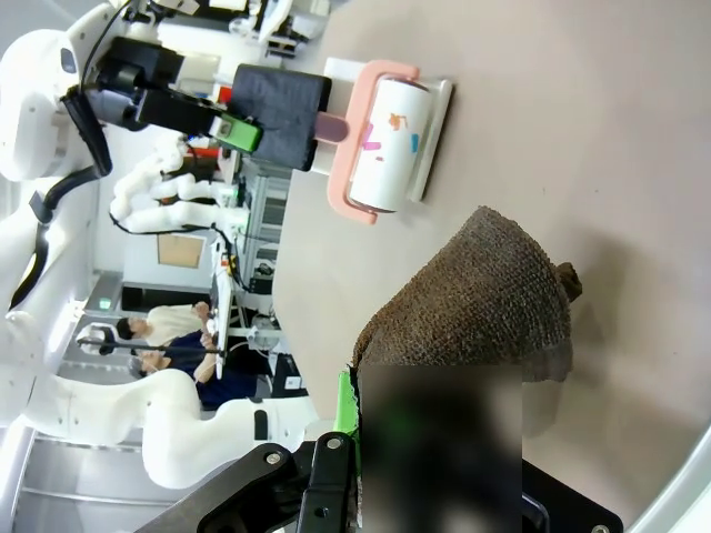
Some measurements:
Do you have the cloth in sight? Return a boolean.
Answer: true
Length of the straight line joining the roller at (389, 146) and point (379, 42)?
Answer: about 24.1 cm
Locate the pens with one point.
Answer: I can't tell, because I don't see any pens.
